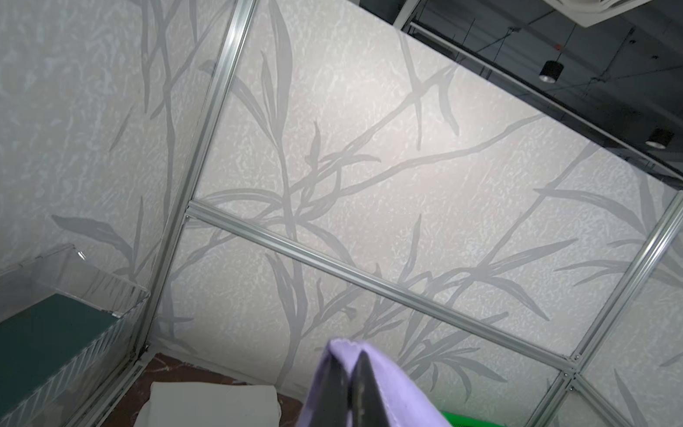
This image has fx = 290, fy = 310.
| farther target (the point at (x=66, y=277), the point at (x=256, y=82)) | point at (x=256, y=82) |
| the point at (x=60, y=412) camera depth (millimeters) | 599 |
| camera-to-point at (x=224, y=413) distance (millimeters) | 700 |
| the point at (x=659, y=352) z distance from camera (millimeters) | 725 |
